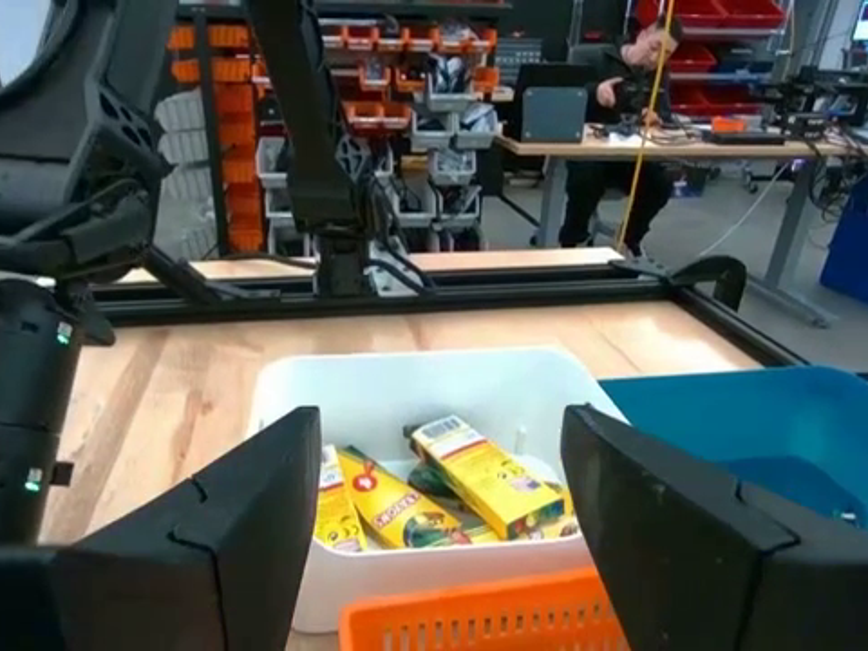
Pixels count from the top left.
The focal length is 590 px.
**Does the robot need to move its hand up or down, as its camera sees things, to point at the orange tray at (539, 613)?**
down

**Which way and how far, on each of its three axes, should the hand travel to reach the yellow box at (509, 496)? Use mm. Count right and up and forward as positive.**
(55, -133, 159)

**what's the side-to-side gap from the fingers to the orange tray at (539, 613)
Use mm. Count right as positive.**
55

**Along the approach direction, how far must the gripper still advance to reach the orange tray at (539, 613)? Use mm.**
92

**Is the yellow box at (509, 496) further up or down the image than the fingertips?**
down

